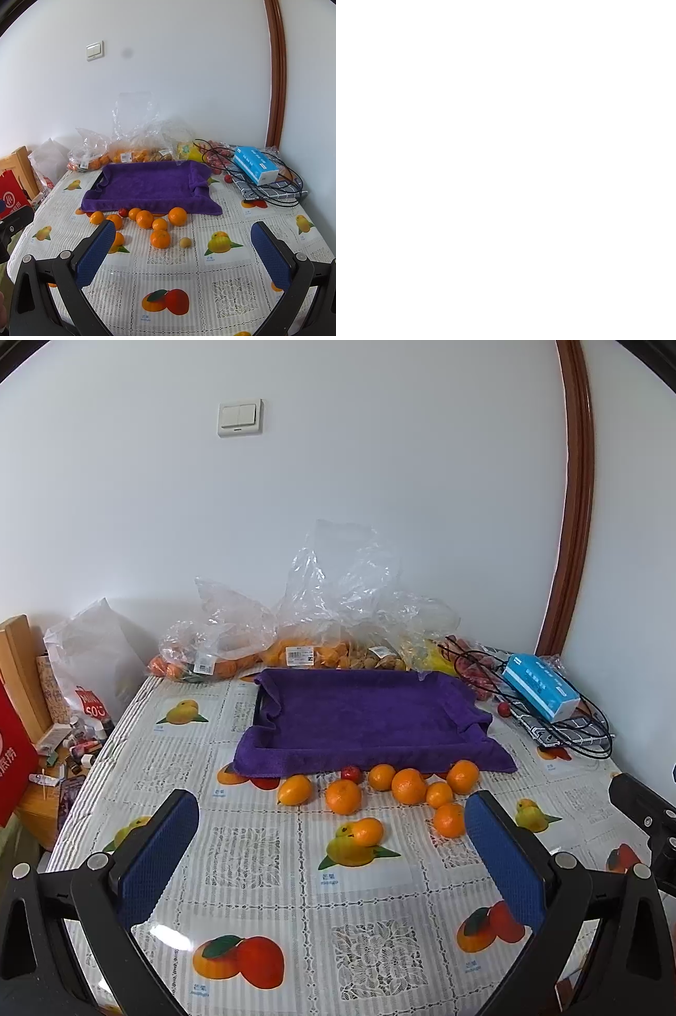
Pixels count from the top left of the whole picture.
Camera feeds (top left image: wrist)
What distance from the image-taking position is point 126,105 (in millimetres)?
507

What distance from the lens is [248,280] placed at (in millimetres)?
212

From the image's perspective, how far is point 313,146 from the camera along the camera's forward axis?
37.3 cm

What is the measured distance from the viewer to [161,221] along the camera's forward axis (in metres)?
0.345

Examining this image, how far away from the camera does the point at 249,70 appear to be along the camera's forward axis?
0.525 meters

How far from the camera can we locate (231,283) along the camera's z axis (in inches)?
8.49

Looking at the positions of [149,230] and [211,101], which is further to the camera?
[211,101]

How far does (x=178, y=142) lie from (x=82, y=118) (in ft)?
1.668

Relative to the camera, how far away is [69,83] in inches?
23.25

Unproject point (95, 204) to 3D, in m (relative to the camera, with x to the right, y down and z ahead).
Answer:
(-0.204, 0.099, 0.400)

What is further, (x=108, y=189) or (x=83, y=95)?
(x=83, y=95)

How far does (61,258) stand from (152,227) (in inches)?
12.16

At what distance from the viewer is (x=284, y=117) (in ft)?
1.773

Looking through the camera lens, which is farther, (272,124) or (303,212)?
(272,124)

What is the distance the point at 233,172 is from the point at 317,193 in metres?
0.322

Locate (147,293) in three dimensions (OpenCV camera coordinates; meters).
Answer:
(-0.044, 0.223, 0.220)

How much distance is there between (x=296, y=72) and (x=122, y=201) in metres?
0.769
